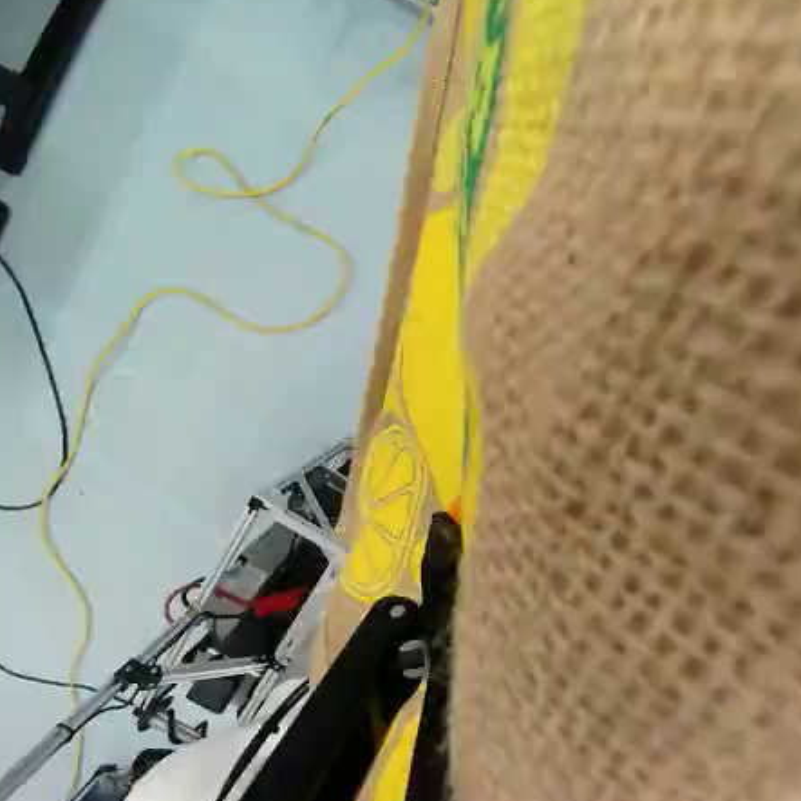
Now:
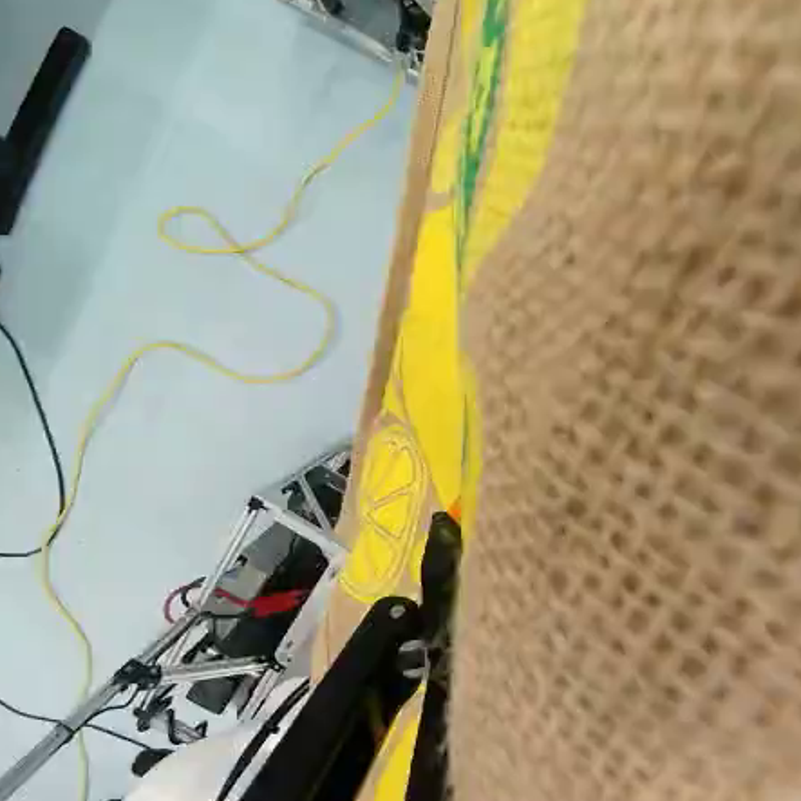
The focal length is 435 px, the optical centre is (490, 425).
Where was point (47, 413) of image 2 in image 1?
[52, 360]
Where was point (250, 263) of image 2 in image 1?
[264, 207]
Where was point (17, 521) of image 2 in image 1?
[17, 472]
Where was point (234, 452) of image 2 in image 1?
[242, 404]
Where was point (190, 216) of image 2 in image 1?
[205, 157]
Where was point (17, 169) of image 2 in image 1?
[30, 106]
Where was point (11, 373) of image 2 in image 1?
[17, 318]
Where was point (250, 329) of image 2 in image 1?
[262, 277]
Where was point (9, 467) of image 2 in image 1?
[12, 416]
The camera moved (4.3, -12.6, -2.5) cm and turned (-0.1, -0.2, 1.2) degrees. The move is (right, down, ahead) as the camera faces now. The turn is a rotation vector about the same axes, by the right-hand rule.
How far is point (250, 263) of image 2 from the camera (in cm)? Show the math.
In image 1: (264, 207)
Lens distortion: small
Without the rotation = (264, 207) rotated by (0.1, 0.2, -1.2) degrees = (261, 211)
Disparity in y = 211 - 263 = -52 px
Pixels from centre = 211 - 425 = -214 px
Depth = (focal length × move down - pixels from centre × move ahead) / disparity = (435 × (-12.6) - (-214) × (-2.5)) / (-52) = (-5481 - 535) / (-52) = -6016 / (-52) = 115.7 cm
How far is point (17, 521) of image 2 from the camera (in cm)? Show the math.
In image 1: (17, 472)
Lens distortion: too large to triangulate
Depth by eye ≈ 130.8 cm
